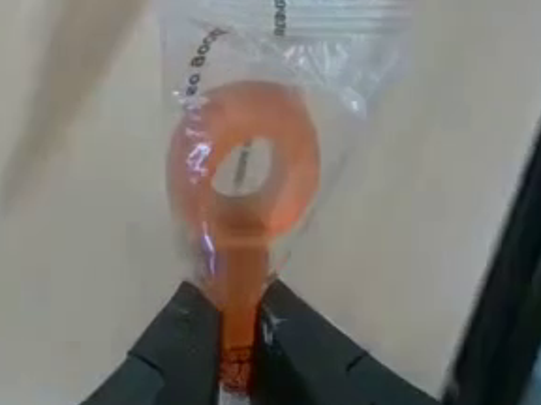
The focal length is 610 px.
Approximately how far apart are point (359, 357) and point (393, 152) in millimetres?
93

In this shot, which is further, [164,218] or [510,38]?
[510,38]

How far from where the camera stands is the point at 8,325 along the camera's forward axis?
13.7 cm

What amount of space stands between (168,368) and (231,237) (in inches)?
1.12

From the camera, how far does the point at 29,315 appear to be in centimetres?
13.8

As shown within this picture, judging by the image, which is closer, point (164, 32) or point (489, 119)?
point (164, 32)

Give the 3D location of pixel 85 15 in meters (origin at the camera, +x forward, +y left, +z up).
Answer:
(0.142, 0.045, 0.045)

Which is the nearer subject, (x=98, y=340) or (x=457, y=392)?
(x=98, y=340)

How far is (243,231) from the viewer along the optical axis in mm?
94

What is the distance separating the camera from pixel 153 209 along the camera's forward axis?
0.146 meters

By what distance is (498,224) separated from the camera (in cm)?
17.1

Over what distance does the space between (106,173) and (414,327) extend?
8.8 cm

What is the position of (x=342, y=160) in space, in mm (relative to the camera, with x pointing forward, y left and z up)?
(159, -18, 11)

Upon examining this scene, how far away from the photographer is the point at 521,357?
172mm

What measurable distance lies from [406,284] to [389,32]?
0.213 feet

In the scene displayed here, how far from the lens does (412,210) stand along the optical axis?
0.539ft

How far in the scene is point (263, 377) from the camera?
0.082 m

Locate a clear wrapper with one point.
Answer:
(241, 169)
